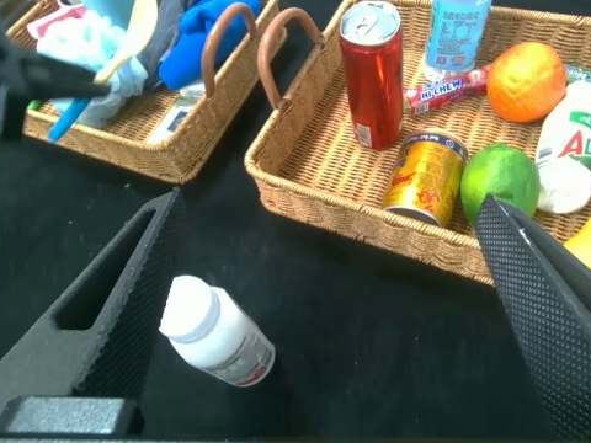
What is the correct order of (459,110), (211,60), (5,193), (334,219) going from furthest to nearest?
(5,193)
(459,110)
(211,60)
(334,219)

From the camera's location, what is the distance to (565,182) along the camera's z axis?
0.348 m

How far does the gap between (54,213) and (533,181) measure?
0.537m

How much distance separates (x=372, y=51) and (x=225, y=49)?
0.236 m

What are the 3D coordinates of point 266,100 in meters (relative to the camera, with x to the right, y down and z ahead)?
(-0.039, -0.164, 0.543)

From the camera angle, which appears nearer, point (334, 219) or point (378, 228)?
point (378, 228)

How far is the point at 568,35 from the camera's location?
43.1 cm

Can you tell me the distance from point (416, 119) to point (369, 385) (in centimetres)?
30.1

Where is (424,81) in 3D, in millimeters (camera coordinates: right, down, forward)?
(160, -173, 494)

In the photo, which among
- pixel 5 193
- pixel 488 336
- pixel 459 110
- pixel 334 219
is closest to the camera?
pixel 488 336

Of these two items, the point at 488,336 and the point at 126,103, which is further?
the point at 126,103

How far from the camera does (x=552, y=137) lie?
1.230 feet

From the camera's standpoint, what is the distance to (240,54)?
1.649ft

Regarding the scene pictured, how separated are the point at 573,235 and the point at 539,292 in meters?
0.337

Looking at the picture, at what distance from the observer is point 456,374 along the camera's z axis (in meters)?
0.332

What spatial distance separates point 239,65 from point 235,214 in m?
0.196

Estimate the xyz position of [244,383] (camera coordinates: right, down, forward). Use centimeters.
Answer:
(-4.4, 13.9, 34.3)

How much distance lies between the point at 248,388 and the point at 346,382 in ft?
0.291

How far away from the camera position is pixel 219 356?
0.893ft

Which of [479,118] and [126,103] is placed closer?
[479,118]

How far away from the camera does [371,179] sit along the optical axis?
44.0 cm

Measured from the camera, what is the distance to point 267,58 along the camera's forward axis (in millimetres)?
407

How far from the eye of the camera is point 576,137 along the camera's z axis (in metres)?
0.361
